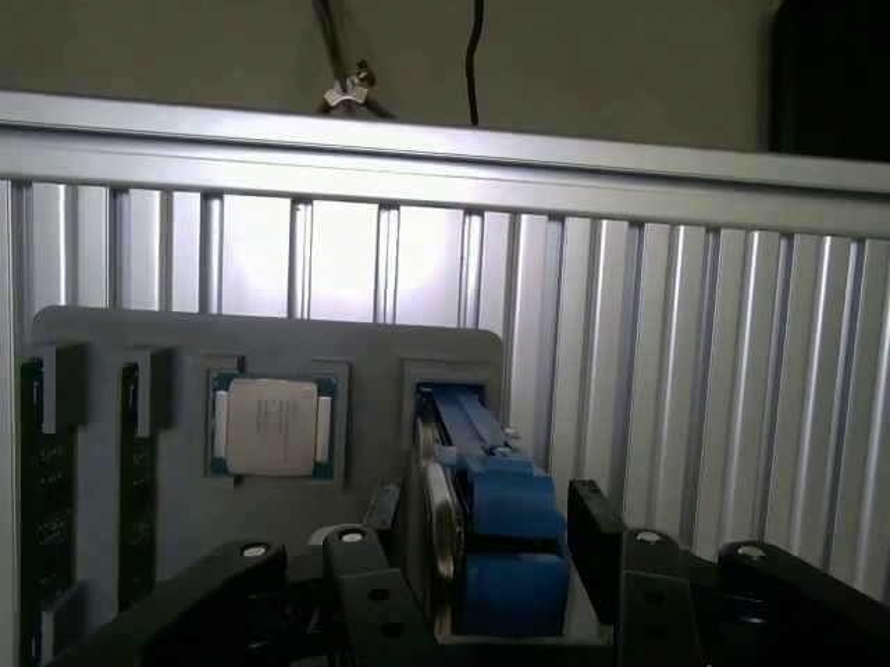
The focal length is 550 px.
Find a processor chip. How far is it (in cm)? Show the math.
Position in the image: (270, 416)
Endpoints: (217, 425), (316, 428)
Size in the image = √((316 − 217)² + (428 − 425)²) = 99 px
Physical size ≈ 4.2 cm
Depth = focal length × physical size ÷ size in the image = 550 × 4.2 ÷ 99 = 23.3 cm
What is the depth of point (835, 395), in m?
0.285
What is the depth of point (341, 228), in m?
0.251
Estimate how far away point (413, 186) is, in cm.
25.2
